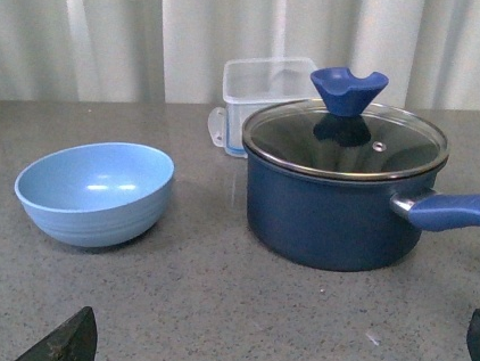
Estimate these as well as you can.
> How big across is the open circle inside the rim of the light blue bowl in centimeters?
12.7 centimetres
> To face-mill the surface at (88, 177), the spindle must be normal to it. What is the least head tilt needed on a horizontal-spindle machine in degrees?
28°
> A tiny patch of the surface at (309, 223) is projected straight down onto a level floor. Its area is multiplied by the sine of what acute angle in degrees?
4°
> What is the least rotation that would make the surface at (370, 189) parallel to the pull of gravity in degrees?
3°
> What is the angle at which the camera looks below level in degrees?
26°
